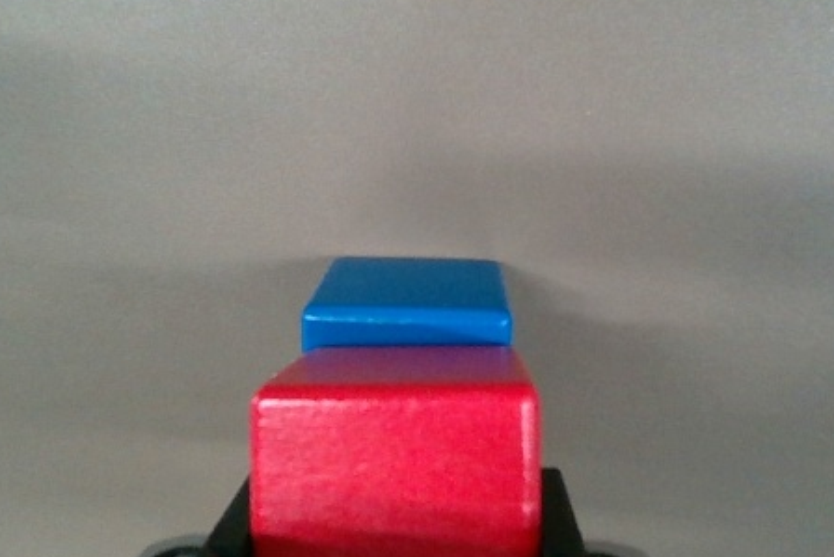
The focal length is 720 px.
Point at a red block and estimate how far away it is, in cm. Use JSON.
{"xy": [395, 477], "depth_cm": 12.2}
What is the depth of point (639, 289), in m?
0.209
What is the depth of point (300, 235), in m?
0.206
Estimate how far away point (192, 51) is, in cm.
19.5
